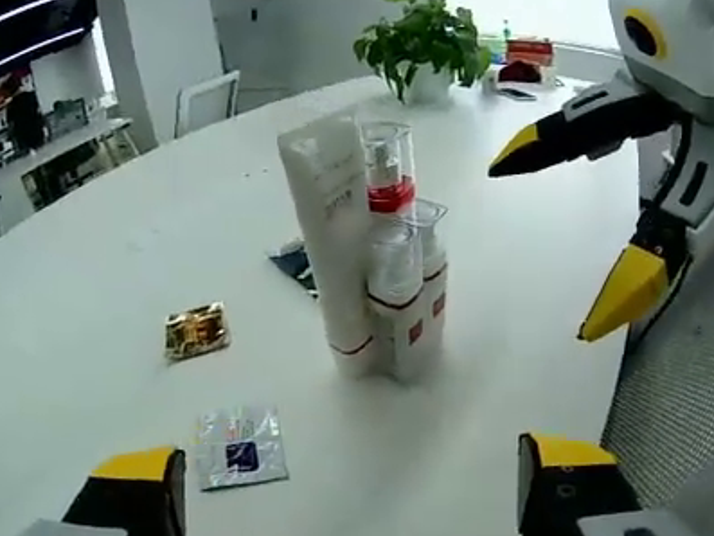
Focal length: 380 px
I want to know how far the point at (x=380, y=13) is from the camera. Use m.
approximately 2.22 metres

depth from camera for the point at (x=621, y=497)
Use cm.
approximately 6 centimetres

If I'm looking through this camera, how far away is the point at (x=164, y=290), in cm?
approximately 40 centimetres

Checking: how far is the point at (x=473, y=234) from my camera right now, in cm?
approximately 42 centimetres

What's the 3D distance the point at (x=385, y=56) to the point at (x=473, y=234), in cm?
approximately 74 centimetres

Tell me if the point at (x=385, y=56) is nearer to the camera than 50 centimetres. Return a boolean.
false

